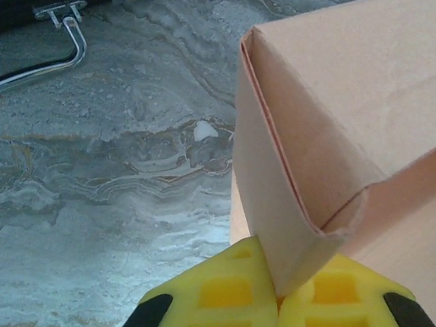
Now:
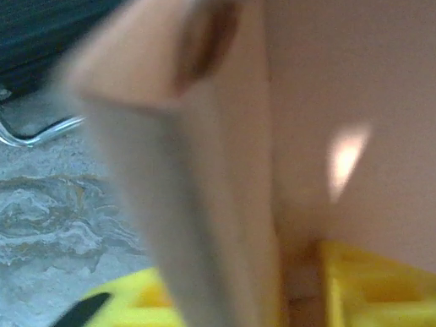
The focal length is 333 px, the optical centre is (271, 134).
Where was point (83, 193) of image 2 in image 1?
[31, 153]
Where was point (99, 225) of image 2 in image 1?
[54, 182]
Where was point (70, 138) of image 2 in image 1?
[7, 98]
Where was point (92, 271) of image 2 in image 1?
[52, 224]
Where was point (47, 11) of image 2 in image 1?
out of view
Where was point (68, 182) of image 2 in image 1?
[11, 143]
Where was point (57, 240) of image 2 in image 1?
[9, 199]
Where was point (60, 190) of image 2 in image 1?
[4, 151]
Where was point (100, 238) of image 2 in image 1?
[56, 194]
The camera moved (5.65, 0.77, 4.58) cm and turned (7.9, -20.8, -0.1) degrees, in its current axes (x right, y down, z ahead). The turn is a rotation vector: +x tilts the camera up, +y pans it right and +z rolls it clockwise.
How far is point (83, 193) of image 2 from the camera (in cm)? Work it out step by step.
In image 1: (31, 153)
Lens distortion: small
With the camera's turn undone = (31, 153) rotated by (-7.9, 20.8, 0.1) degrees = (180, 193)
Shift in x = 180 - 83 = 97 px
Pixels from centre = 180 - 271 = -91 px
Depth = (focal length × move right - pixels from centre × move ahead) / shift = (333 × 5.65 - (-91) × 4.58) / 97 = (1881.45 - (-416.78)) / 97 = 2298.23 / 97 = 23.7 cm
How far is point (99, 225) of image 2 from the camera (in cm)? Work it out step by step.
In image 1: (54, 182)
Lens distortion: small
With the camera's turn undone = (54, 182) rotated by (-7.9, 20.8, 0.1) degrees = (195, 220)
Shift in x = 195 - 99 = 96 px
Pixels from centre = 195 - 271 = -76 px
Depth = (focal length × move right - pixels from centre × move ahead) / shift = (333 × 5.65 - (-76) × 4.58) / 96 = (1881.45 - (-348.08)) / 96 = 2229.53 / 96 = 23.2 cm
